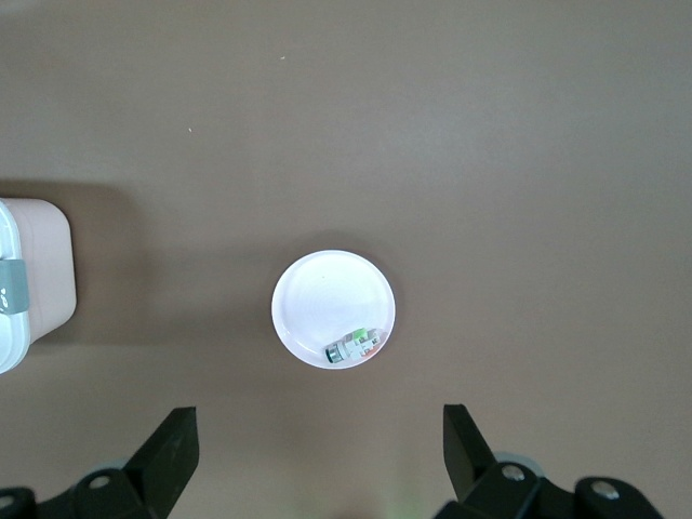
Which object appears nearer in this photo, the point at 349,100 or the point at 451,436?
the point at 451,436

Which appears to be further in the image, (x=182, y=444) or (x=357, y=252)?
(x=357, y=252)

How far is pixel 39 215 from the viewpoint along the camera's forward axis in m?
0.559

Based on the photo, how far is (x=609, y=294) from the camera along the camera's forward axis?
2.048 feet

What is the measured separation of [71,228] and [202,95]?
0.286 m

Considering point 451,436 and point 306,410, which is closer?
point 451,436

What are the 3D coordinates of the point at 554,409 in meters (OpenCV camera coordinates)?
(0.326, 0.235, 0.659)

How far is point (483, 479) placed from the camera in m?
0.105

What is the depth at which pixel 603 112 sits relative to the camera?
580mm

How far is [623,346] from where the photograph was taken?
0.638 m

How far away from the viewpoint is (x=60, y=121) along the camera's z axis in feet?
1.987

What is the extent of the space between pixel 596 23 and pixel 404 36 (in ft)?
0.847

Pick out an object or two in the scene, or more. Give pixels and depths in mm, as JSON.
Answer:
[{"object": "pink plate", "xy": [325, 297], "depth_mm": 636}]

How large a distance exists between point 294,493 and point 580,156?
2.279 ft

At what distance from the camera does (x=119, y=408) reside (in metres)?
0.683

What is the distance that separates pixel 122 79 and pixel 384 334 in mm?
530

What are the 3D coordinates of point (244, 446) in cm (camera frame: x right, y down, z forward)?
(-17.1, 30.5, 68.8)

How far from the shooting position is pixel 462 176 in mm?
602
